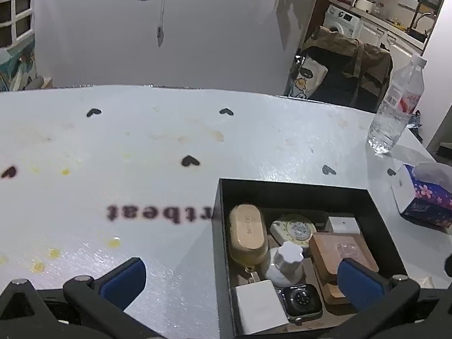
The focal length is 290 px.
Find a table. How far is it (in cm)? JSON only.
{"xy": [125, 162], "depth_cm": 40.9}
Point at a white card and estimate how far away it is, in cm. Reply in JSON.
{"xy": [262, 305], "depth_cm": 26.6}
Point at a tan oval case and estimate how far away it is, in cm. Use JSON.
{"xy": [247, 234], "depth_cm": 31.1}
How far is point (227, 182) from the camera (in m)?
0.325
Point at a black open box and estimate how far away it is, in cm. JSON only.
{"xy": [220, 220], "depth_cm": 28.7}
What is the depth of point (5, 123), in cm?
41.6
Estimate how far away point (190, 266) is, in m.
0.316
